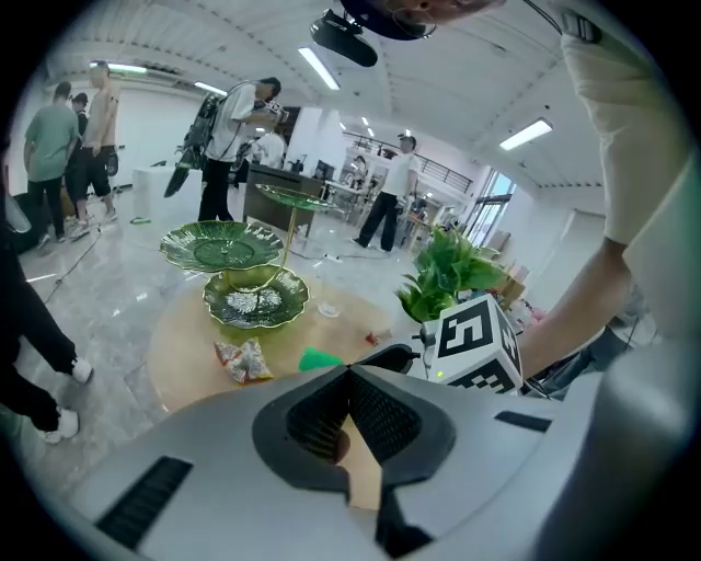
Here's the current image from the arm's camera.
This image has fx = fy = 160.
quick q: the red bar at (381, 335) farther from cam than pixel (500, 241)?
no

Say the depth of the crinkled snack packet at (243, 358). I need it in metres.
That's 0.225 metres.

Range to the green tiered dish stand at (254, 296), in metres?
Somewhere near 0.386 metres.

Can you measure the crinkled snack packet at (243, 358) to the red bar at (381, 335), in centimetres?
My estimate is 33.7 centimetres.

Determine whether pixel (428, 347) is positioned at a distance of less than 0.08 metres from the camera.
no

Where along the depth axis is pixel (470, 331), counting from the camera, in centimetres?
Maybe 12.0 centimetres.

